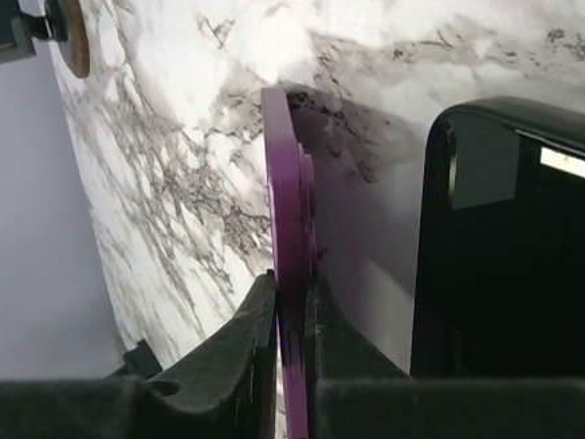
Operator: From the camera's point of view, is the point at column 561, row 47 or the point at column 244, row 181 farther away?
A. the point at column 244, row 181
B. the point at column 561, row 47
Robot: A
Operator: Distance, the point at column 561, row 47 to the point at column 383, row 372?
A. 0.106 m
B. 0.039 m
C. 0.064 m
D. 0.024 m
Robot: C
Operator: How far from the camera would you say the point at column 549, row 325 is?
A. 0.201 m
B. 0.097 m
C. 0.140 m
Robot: B
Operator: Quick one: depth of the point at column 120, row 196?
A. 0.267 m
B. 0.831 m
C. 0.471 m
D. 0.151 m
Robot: C
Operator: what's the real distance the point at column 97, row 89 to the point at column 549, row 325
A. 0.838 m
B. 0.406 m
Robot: B
